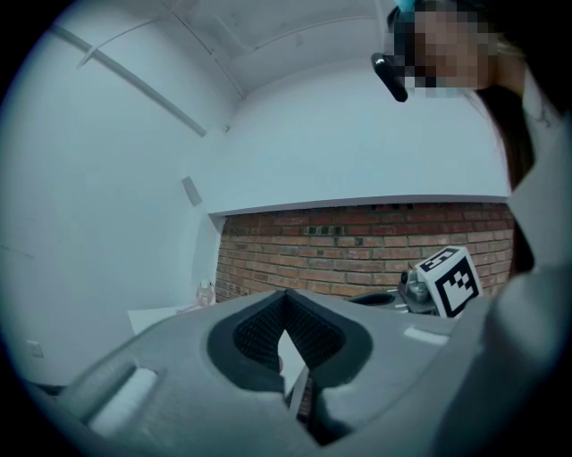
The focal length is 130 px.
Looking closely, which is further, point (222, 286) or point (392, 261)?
point (222, 286)

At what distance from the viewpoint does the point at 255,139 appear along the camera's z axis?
927 mm

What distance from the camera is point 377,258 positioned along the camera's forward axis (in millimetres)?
556

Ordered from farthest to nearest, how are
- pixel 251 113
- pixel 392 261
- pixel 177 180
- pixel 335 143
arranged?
pixel 251 113 → pixel 177 180 → pixel 335 143 → pixel 392 261

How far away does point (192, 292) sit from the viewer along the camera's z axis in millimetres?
781

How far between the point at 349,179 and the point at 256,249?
26.32 inches

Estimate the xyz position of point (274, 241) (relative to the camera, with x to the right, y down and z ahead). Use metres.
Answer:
(-0.065, 0.093, 0.812)

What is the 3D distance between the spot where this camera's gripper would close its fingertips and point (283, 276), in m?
0.66

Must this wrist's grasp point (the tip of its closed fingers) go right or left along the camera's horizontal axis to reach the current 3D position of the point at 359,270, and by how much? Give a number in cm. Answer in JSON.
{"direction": "right", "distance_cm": 34.3}

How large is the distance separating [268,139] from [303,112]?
1.098 feet

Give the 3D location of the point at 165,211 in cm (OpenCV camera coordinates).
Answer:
(-82.9, -9.8, 75.4)

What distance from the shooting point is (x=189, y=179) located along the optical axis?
0.82m

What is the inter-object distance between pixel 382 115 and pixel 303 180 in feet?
2.13

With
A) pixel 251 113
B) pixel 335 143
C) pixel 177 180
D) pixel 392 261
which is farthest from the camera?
pixel 251 113

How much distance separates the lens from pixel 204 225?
2.997 feet

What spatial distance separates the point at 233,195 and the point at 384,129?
98.4 centimetres

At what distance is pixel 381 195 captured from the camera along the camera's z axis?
49.1 cm

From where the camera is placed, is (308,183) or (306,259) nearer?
(308,183)

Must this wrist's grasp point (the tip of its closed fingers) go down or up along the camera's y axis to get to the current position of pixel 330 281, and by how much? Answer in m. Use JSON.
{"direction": "down", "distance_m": 0.221}

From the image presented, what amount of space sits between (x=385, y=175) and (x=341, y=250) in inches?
16.02

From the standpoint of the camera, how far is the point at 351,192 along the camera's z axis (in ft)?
1.79

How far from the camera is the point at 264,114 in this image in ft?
3.25

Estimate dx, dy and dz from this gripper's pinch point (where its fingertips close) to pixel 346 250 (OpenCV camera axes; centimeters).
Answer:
(29.1, 6.7, 51.8)

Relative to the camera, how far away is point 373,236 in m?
0.59

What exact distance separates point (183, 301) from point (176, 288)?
0.10 metres

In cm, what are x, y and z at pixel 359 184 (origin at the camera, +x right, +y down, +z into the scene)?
(32.6, -18.5, 53.8)
